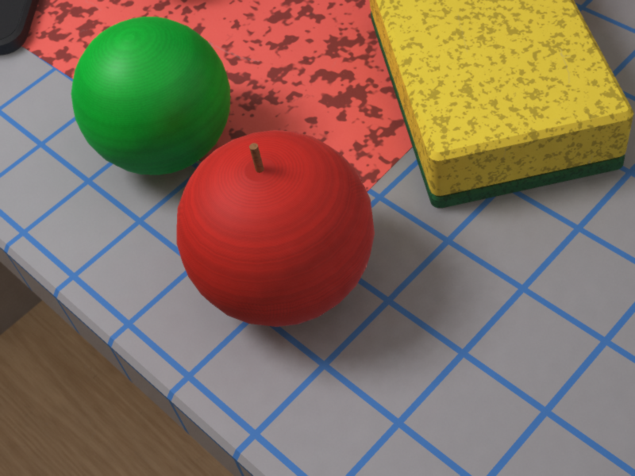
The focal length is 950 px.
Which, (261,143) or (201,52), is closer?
(261,143)

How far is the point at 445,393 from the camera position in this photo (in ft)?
0.953

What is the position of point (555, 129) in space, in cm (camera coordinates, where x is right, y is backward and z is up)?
(7.8, -31.1, 3.6)

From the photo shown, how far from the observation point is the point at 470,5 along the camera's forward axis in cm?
35.1

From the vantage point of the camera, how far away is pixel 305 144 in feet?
0.938

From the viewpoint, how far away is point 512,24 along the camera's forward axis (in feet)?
1.122

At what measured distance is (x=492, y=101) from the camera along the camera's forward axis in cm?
32.1

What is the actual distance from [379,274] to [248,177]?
0.067 metres

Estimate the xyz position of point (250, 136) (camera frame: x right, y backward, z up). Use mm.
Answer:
(-21, -291, 31)

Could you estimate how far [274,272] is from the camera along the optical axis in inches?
10.70

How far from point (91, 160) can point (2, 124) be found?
0.157 ft

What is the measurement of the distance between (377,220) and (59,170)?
12.7 centimetres

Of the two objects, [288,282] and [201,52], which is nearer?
[288,282]

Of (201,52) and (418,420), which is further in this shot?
(201,52)

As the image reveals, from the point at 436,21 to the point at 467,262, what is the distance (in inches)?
3.66

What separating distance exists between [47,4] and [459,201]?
0.220 m

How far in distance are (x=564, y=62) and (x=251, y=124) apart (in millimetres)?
120

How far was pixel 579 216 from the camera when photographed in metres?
0.323

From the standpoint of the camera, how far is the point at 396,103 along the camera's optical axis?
36.5 centimetres

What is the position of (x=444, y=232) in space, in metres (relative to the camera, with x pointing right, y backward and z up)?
(0.044, -0.326, 0.002)

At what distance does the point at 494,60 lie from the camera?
332 millimetres
